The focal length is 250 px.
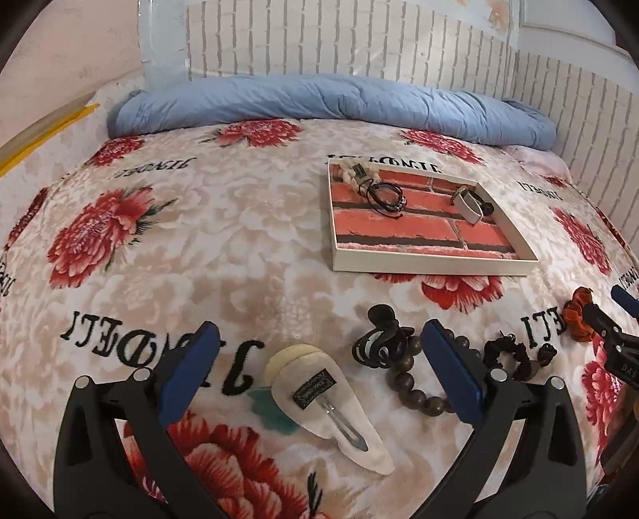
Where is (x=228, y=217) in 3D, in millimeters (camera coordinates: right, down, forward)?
(-132, -53, 339)

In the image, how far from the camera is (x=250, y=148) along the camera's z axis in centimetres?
53.5

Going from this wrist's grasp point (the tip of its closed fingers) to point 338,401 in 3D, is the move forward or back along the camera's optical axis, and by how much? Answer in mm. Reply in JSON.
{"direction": "forward", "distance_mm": 29}

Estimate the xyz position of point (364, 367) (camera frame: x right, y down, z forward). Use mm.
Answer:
(41, 101, 202)

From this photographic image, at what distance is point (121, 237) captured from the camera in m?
0.293

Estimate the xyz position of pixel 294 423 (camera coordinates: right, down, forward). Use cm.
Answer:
(-2.0, 13.3, 16.1)

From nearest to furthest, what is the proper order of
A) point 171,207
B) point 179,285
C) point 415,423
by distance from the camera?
point 415,423
point 179,285
point 171,207

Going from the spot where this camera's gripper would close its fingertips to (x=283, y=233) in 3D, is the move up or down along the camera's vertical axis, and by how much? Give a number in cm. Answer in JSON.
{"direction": "up", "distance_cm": 6.2}

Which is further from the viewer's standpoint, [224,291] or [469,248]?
[469,248]

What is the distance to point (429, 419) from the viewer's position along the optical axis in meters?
0.162

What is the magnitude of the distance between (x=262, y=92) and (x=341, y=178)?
0.536 m

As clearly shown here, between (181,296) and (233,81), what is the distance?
2.839 ft

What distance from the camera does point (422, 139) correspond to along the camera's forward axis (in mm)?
691

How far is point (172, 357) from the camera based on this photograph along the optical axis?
7.4 cm

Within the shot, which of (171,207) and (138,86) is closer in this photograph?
(171,207)

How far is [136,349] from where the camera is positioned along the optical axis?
184 millimetres

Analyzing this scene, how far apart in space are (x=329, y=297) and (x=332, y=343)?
0.052m

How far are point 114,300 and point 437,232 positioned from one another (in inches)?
17.96

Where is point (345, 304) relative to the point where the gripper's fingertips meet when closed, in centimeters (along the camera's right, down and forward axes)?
(2.7, 1.7, 11.9)

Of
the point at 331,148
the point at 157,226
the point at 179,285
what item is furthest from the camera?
the point at 331,148

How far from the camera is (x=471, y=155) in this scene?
0.652 m

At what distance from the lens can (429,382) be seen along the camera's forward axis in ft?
0.619

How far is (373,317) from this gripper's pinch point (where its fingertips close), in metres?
0.101

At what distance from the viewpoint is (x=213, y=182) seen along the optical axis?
41.4cm

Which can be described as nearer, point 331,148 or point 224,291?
point 224,291

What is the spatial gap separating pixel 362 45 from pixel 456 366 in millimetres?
1316

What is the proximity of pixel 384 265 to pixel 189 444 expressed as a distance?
262mm
